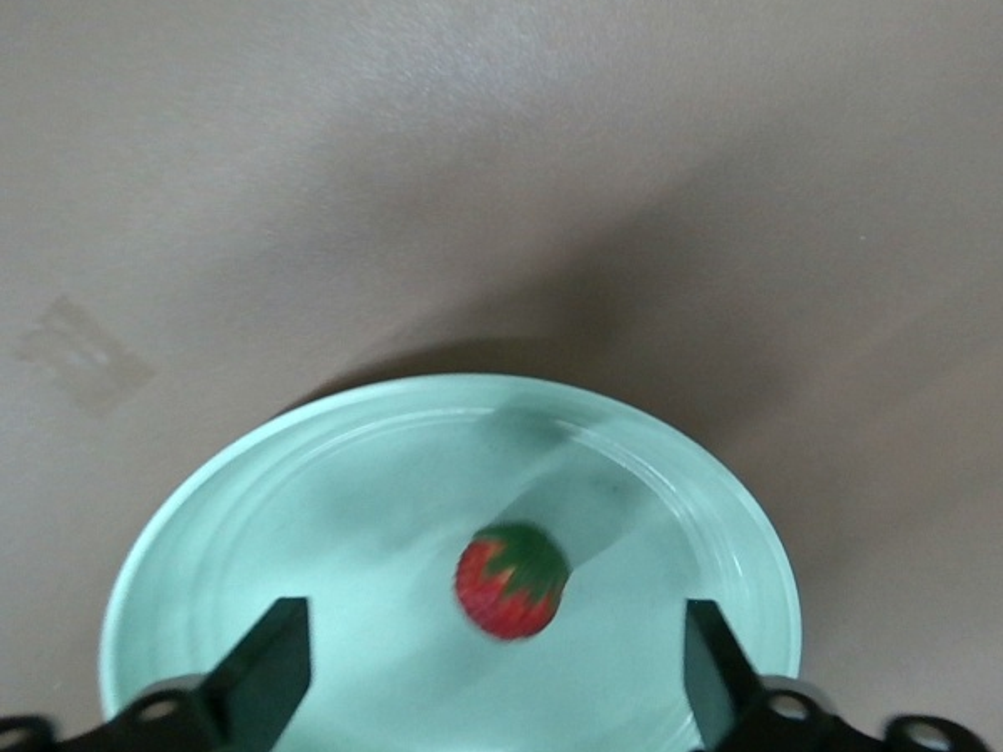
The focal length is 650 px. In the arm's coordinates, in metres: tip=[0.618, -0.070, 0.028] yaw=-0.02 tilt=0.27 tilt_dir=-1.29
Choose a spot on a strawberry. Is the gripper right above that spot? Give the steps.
Strawberry: pixel (514, 572)
Spot straight below the gripper: (498, 591)
Error right in the image: about 0.004 m
Error up in the image: about 0.004 m
Image right, in the arm's axes = (cos(yaw), sin(yaw)) = (cos(-0.02), sin(-0.02)) = (1.000, -0.020)
Image up, in the arm's axes = (-sin(yaw), cos(yaw)) = (0.020, 1.000)
Move = error right * image right + error up * image up = 0.004 * (1.000, -0.020) + 0.004 * (0.020, 1.000) = (0.004, 0.004) m
Target = tip + move = (0.618, -0.070) + (0.004, 0.004) = (0.622, -0.066) m
Distance to move = sqrt(0.004^2 + 0.004^2) = 0.006 m
Lined up (within 0.02 m)? 0.006 < 0.02, so yes
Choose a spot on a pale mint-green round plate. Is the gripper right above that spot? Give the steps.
Pale mint-green round plate: pixel (346, 505)
Spot straight below the gripper: (498, 591)
Error right in the image: about -0.043 m
Error up in the image: about 0.015 m
Image right, in the arm's axes = (cos(yaw), sin(yaw)) = (cos(-0.02), sin(-0.02)) = (1.000, -0.020)
Image up, in the arm's axes = (-sin(yaw), cos(yaw)) = (0.020, 1.000)
Move = error right * image right + error up * image up = -0.043 * (1.000, -0.020) + 0.015 * (0.020, 1.000) = (-0.043, 0.016) m
Target = tip + move = (0.618, -0.070) + (-0.043, 0.016) = (0.575, -0.054) m
Distance to move = sqrt((-0.043)^2 + 0.016^2) = 0.046 m
Lined up (within 0.02 m)? 0.046 >= 0.02, so no
